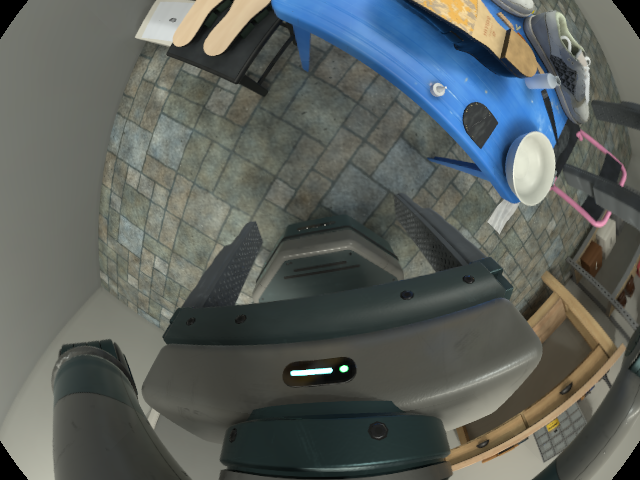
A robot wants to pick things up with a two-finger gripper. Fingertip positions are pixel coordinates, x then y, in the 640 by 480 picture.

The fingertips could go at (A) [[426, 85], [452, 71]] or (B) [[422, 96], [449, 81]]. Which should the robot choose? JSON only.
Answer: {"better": "B", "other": "slips"}

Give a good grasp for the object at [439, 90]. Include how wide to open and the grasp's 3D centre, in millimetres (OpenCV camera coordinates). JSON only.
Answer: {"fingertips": [[432, 77], [441, 102]], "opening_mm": 44, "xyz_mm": [191, -245, 280]}

